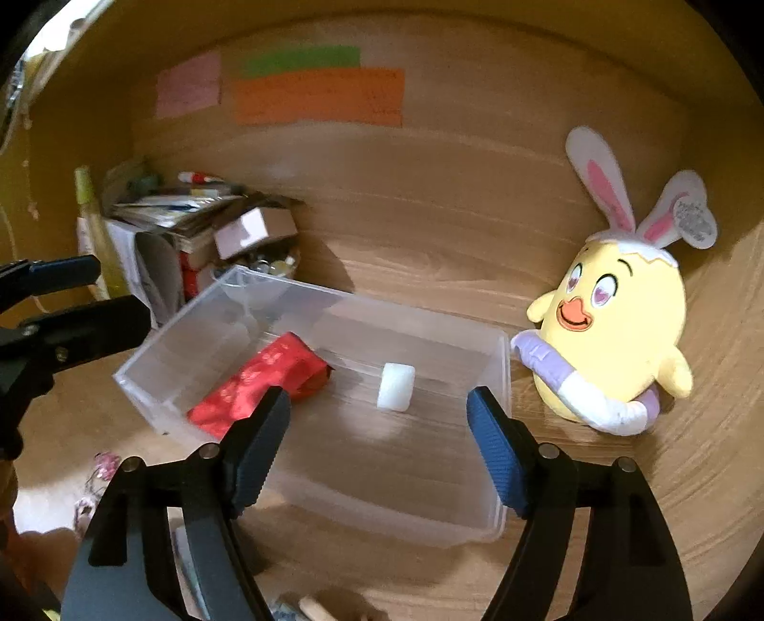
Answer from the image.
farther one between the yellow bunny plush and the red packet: The red packet
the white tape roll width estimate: 1.1 inches
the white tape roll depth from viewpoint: 9.0 inches
